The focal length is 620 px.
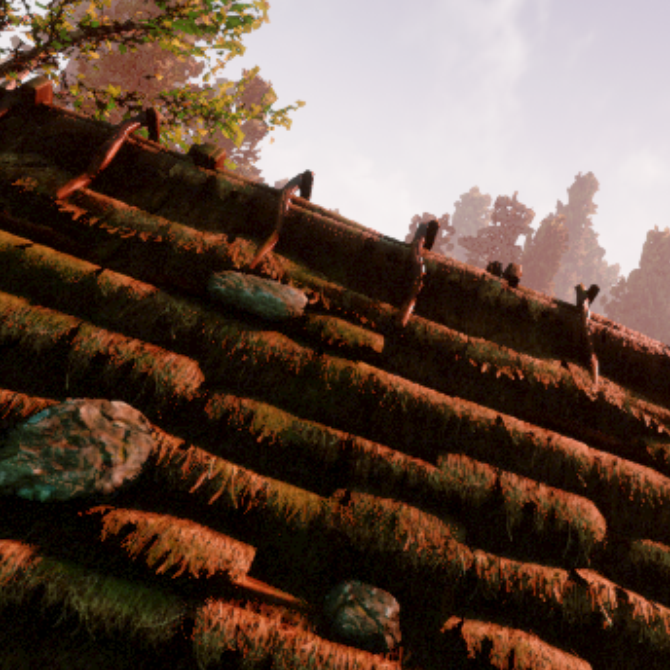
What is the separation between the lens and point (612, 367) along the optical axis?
7169 mm

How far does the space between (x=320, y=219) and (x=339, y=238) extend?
37 cm

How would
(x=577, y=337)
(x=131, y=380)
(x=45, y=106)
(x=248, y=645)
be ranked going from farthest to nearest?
(x=45, y=106), (x=577, y=337), (x=131, y=380), (x=248, y=645)

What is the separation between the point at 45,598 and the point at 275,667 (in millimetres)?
1428

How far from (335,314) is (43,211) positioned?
3.08m

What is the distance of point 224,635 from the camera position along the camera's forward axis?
4.01 m

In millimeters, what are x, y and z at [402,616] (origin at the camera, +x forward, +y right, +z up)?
(4507, 506, -2083)

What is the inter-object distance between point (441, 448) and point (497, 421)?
0.85m

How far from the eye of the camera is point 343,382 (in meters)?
5.93

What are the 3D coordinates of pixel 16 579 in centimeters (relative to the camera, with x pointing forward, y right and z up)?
(409, -186, -148)

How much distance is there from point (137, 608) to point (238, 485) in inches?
42.7

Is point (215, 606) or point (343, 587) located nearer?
point (215, 606)

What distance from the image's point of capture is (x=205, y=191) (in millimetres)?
7838

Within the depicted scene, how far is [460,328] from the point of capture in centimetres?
711

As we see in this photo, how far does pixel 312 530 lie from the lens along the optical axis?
4797mm

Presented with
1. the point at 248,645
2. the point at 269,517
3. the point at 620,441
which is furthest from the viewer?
the point at 620,441

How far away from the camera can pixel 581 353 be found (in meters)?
7.29

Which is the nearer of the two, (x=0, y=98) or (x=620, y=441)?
(x=620, y=441)

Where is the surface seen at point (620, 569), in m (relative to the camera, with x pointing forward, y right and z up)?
(5.12, 2.53, -2.10)

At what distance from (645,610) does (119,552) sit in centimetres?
399

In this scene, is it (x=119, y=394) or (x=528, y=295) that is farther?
(x=528, y=295)

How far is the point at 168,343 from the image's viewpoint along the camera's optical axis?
590cm

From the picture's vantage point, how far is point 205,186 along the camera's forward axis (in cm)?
791
